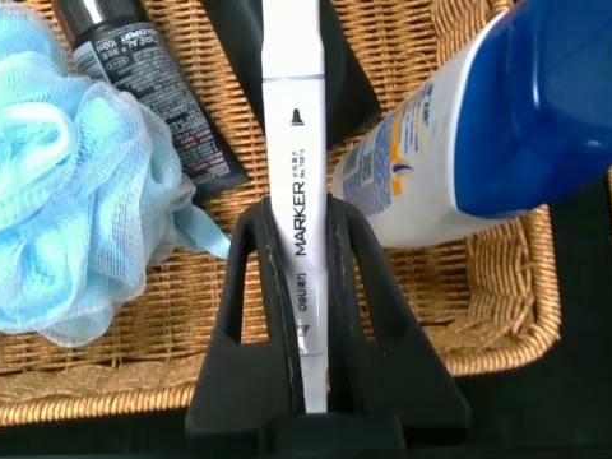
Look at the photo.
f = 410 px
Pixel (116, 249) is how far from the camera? I'd say 160mm.
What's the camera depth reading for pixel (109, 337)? That's 230mm.
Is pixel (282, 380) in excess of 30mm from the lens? Yes.
